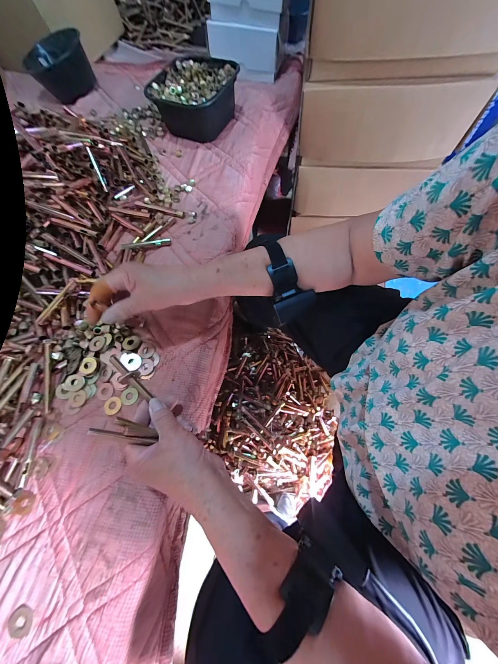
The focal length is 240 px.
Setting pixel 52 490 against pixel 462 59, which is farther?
pixel 462 59

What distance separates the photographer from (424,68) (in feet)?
1.540

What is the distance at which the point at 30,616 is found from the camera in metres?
0.248

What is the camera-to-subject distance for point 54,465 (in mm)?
305

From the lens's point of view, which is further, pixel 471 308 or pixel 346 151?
pixel 346 151

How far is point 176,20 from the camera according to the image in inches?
28.27

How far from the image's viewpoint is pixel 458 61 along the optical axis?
1.494ft

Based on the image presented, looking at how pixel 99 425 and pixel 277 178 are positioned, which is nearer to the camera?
pixel 99 425

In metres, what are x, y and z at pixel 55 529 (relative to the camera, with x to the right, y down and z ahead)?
(-0.228, 0.233, 0.278)

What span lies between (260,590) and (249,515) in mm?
50

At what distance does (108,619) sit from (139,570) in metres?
0.044

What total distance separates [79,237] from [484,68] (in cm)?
83.5

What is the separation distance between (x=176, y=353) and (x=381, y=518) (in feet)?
1.149

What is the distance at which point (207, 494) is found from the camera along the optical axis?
22.1cm

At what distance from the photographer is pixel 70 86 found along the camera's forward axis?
0.575 metres

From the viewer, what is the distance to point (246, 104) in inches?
21.80

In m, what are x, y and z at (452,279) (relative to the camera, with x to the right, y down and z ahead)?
(0.196, -0.050, 0.227)

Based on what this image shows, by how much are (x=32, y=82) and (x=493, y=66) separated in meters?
1.030

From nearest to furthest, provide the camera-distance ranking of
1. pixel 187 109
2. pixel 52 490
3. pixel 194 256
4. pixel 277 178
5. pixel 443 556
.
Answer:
pixel 443 556 → pixel 52 490 → pixel 194 256 → pixel 187 109 → pixel 277 178

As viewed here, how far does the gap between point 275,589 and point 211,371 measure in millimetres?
257

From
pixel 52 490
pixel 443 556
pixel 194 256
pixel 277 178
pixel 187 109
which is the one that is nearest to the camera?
pixel 443 556

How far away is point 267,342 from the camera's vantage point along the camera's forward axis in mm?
801

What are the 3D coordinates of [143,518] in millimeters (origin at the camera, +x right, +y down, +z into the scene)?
(-125, 221, 281)
